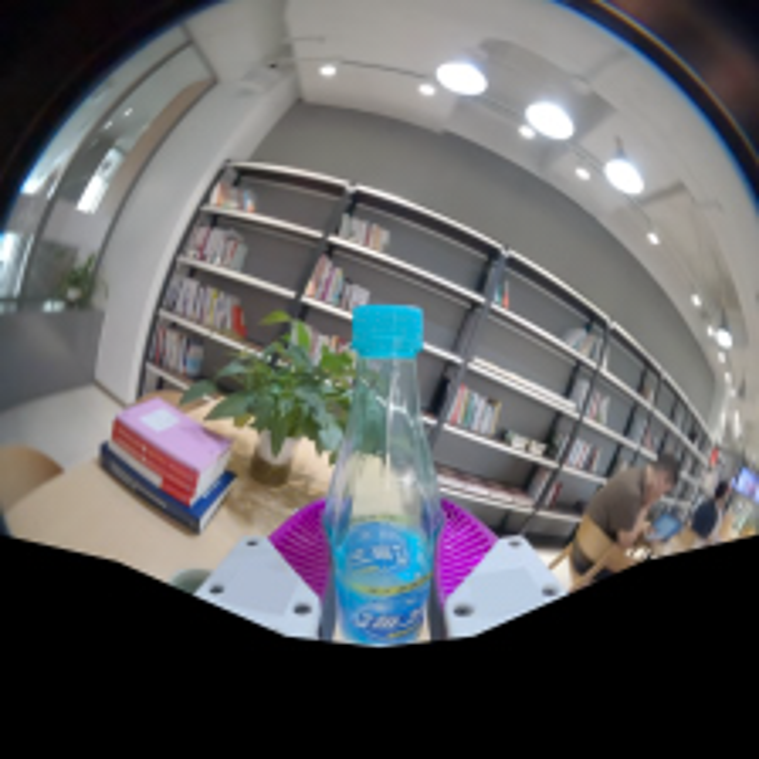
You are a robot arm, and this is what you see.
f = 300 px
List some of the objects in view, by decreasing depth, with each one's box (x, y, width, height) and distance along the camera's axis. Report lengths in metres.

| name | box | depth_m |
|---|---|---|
| bookshelf | [139, 163, 573, 376] | 1.822 |
| green potted plant | [180, 312, 176, 173] | 0.509 |
| pink book | [112, 400, 118, 95] | 0.381 |
| dark blue book | [102, 440, 135, 92] | 0.348 |

